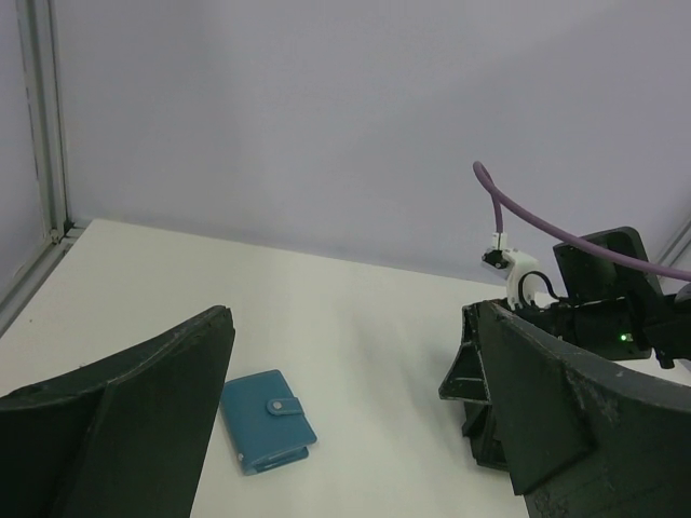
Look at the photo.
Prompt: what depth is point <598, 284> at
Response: ~0.377 meters

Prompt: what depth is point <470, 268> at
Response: ~0.870 meters

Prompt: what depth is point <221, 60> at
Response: ~0.591 meters

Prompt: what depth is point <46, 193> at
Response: ~0.639 meters

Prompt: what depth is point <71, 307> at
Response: ~0.523 meters

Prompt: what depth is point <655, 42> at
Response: ~0.659 meters

